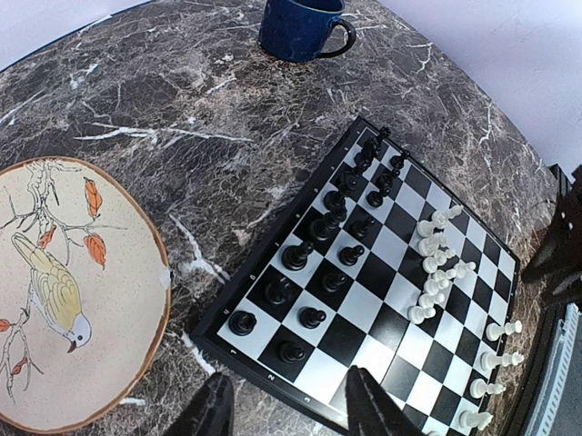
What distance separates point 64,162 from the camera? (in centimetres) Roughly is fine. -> Maybe 20 centimetres.
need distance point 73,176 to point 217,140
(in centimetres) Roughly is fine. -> They're about 13 centimetres apart.
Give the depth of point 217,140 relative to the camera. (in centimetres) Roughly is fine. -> It's roughly 28 centimetres from the lens.
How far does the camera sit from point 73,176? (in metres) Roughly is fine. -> Roughly 0.20 metres.
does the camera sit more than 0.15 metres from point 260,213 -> yes
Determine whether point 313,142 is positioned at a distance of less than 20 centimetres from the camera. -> no
